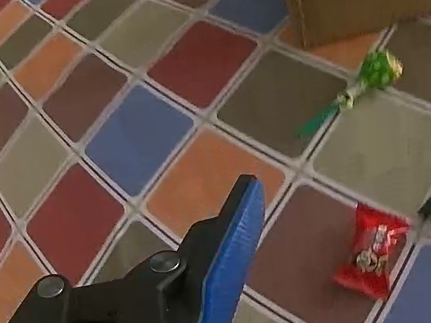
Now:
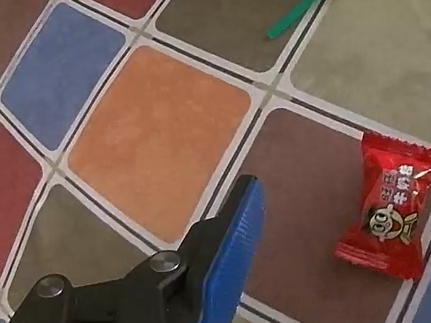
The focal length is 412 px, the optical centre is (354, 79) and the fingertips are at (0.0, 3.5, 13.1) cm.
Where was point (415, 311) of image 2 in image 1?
[383, 321]
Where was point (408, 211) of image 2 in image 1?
[381, 254]
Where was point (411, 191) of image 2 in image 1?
[384, 242]
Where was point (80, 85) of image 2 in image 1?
[156, 152]
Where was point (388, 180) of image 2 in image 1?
[370, 234]
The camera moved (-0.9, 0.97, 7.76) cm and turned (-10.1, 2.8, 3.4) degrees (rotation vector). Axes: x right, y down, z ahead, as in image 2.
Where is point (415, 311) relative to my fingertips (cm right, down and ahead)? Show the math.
Same point in image 1: (383, 321)
Lens distortion: too large to triangulate
Estimated depth ≈ 11.7 cm
Right of the camera ≈ 2.0 cm
Down from the camera ≈ 7.5 cm
Offset = (right, down, depth) - fingertips = (2.0, 7.5, 11.7) - (0.0, 3.5, 13.1) = (2.0, 4.0, -1.4) cm
Would the fingertips close on that exact spot? no
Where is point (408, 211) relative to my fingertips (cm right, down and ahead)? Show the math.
Same point in image 1: (381, 254)
Lens distortion: large, but it has little effect on this depth
Without the rotation = (381, 254) rotated by (10.1, -2.8, -3.4) degrees = (368, 172)
Shift in x = 368 - 408 = -40 px
Pixels from centre = 368 - 354 = 14 px
Depth = (focal length * move right - pixels from centre * move ahead) / shift = (412 * (-0.9) - 14 * 7.76) / (-40) = (-370.8 - 108.64) / (-40) = -479.44 / (-40) = 12.0 cm
Right of the camera ≈ 1.6 cm
Down from the camera ≈ 4.0 cm
Offset = (right, down, depth) - fingertips = (1.6, 4.0, 12.0) - (0.0, 3.5, 13.1) = (1.6, 0.5, -1.1) cm
Would the fingertips close on that exact spot? yes
